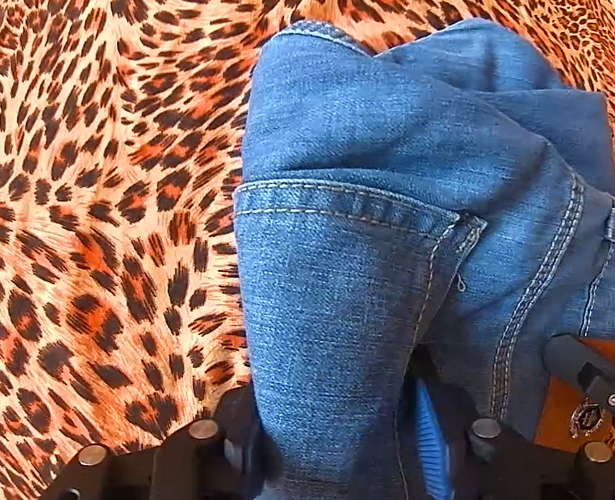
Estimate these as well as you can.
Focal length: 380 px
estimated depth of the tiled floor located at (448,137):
not in view
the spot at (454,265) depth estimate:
10.3 cm
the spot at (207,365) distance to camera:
13.8 cm
